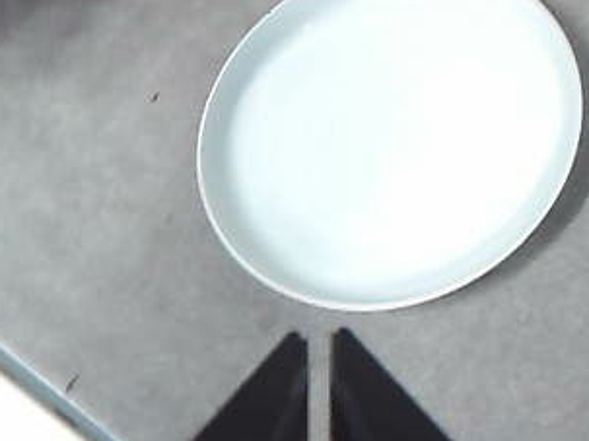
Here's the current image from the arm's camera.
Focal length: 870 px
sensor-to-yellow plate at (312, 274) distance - no yellow plate in this image
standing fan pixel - not in the image
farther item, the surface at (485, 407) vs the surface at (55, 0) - the surface at (55, 0)
